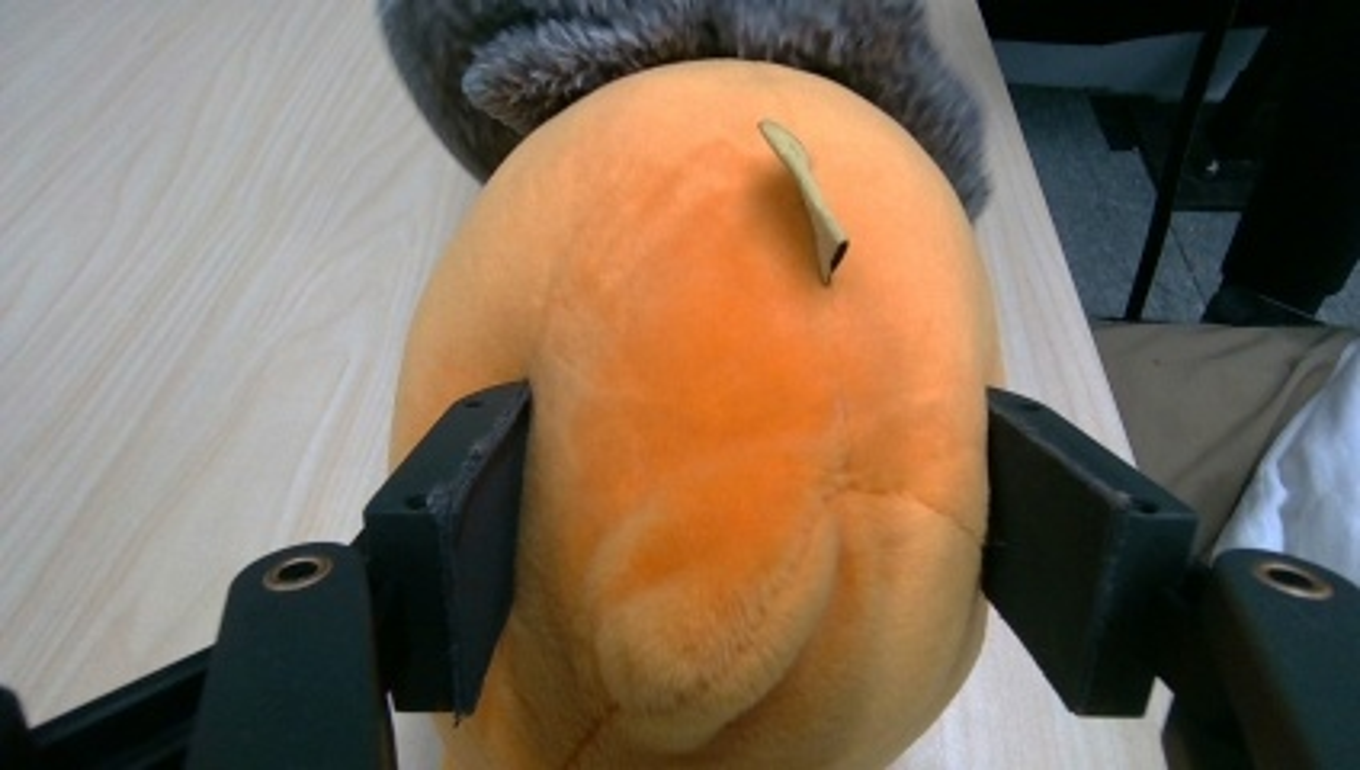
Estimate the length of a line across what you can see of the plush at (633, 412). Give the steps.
Actual size ≈ 8.2 cm
Opposite edges: (395, 415), (982, 410)
Apparent size = √((982 − 395)² + (415 − 410)²) = 587 px
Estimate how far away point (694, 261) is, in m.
0.082
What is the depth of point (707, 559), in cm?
7.5
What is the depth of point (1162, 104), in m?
1.293
